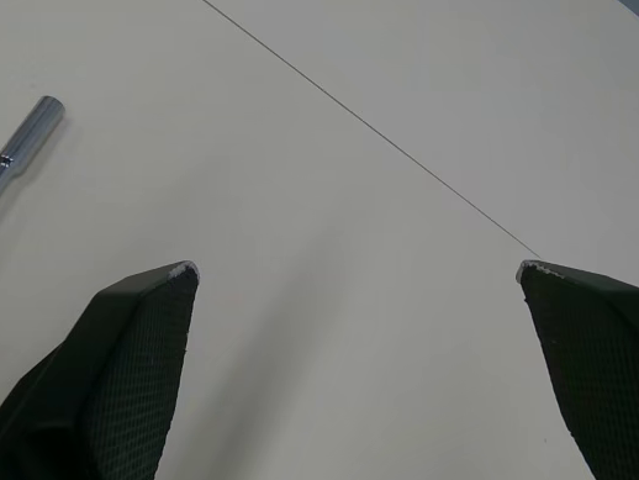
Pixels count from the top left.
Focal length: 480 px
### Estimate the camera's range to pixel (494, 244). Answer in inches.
11

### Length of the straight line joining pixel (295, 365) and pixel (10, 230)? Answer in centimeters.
11

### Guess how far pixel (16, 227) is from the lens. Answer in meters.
0.16

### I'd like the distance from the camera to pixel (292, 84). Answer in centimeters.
25

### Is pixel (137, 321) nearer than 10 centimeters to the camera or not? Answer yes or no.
Yes

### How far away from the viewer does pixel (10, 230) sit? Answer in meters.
0.16

